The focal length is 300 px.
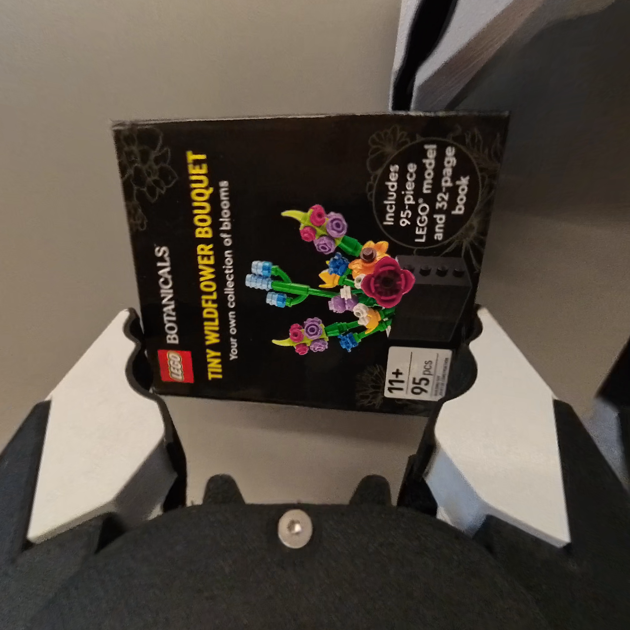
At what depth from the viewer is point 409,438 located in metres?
0.198

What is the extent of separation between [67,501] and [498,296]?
193 millimetres

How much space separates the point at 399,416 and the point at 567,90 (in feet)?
0.608

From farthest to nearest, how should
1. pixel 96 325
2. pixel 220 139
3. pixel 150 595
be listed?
1. pixel 96 325
2. pixel 220 139
3. pixel 150 595

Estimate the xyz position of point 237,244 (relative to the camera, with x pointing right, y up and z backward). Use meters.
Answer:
(-0.030, 0.027, -0.113)

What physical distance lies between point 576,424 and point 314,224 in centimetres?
9.3

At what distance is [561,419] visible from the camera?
2.93 inches

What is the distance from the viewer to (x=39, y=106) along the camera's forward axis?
6.30 inches

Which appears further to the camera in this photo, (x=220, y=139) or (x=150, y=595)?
(x=220, y=139)

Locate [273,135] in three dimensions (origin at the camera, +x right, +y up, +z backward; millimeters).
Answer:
(-14, 61, -101)

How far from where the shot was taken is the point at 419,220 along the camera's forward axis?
106 mm

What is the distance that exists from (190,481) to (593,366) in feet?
0.906

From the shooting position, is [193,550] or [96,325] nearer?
[193,550]

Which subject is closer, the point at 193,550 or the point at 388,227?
the point at 193,550

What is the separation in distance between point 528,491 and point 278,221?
0.333 ft

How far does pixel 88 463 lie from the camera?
0.062 meters

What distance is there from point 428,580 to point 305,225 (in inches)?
3.90

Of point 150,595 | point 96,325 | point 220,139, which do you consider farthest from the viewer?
point 96,325

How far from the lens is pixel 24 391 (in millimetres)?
213

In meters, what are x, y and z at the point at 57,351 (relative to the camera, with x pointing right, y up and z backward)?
(-0.180, -0.025, -0.202)

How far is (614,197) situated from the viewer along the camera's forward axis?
5.96 inches

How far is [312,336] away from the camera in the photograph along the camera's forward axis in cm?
12.1

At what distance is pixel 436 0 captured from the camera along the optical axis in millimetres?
102
